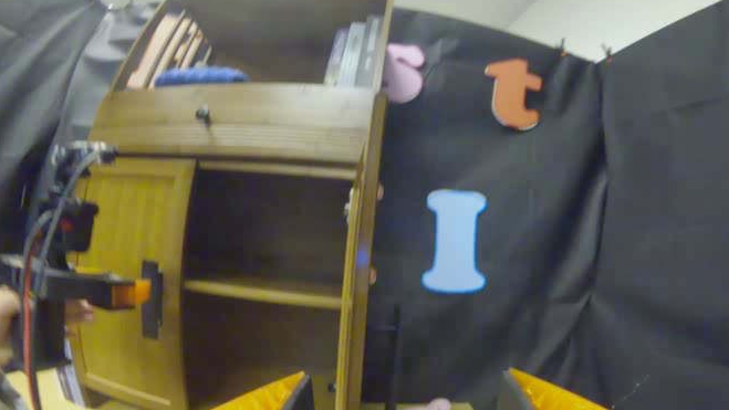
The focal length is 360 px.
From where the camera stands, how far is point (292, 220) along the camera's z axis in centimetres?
92.5

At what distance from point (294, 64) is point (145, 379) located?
3.325ft

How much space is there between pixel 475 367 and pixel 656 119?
1022 mm

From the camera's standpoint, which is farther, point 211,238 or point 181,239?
point 211,238

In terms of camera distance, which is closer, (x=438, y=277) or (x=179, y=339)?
(x=179, y=339)

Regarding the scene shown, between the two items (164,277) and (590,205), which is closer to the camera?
(164,277)

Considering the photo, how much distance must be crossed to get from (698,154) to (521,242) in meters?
0.61

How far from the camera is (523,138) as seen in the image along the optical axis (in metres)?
1.02

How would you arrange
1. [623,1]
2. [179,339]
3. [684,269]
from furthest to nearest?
[623,1] > [684,269] > [179,339]

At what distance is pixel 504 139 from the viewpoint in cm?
101.6

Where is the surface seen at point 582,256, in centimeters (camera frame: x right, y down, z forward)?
(66.9, 17.3, 93.2)

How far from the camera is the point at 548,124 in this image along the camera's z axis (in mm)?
1034

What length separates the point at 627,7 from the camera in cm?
102.0

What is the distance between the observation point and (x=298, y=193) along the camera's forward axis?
36.83 inches

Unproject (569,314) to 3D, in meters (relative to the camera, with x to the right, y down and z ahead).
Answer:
(0.630, 0.379, 0.915)

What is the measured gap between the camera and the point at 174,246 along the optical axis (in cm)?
51.4

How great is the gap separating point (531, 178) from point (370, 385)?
826 millimetres

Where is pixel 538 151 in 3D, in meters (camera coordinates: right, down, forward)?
(0.538, -0.199, 1.005)

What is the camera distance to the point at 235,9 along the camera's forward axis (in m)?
0.81

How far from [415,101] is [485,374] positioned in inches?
37.18

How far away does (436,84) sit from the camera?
3.399ft

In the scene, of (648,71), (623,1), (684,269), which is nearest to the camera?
(684,269)

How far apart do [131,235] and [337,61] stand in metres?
0.58
